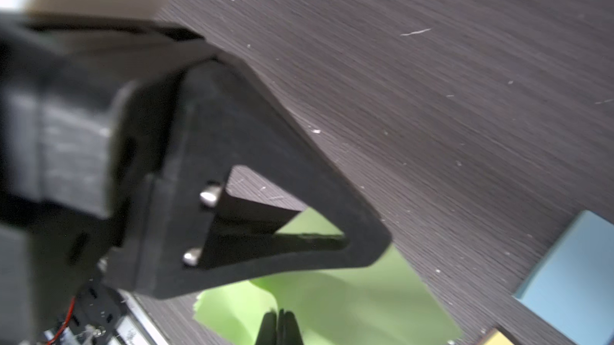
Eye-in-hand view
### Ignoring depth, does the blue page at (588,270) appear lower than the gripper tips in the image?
No

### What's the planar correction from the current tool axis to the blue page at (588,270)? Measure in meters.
Right: 0.210m and down: 0.045m

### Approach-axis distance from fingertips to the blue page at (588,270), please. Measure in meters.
0.072m

